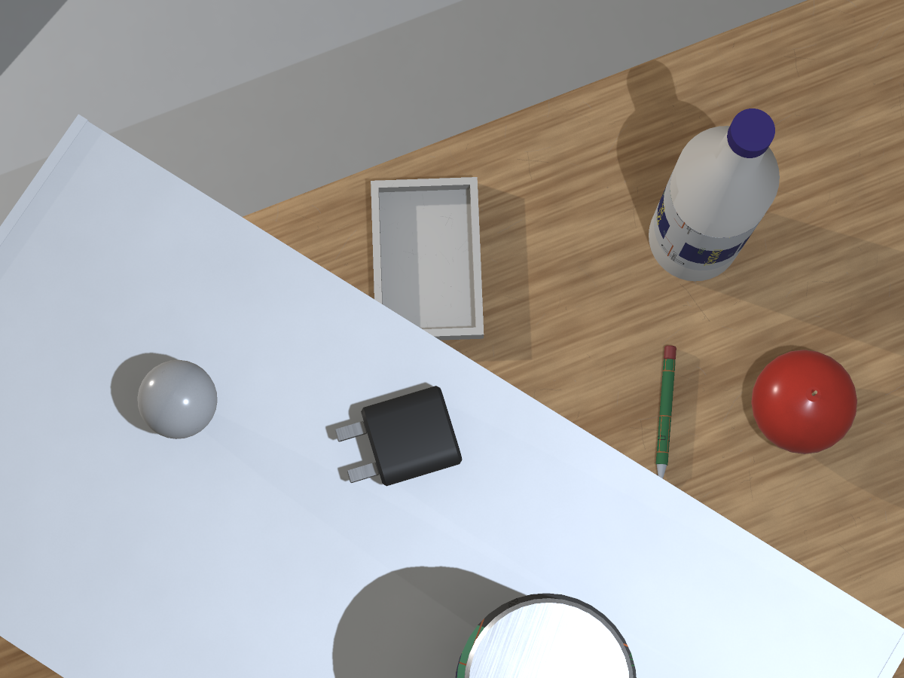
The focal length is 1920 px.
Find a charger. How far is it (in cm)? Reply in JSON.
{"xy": [405, 437], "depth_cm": 96.9}
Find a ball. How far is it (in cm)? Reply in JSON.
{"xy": [177, 399], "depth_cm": 95.0}
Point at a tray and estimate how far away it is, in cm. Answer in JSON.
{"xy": [429, 254], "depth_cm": 158.2}
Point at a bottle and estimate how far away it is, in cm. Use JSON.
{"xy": [716, 197], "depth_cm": 137.7}
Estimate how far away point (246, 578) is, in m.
0.97
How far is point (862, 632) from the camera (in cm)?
97.0
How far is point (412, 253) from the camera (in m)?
1.58
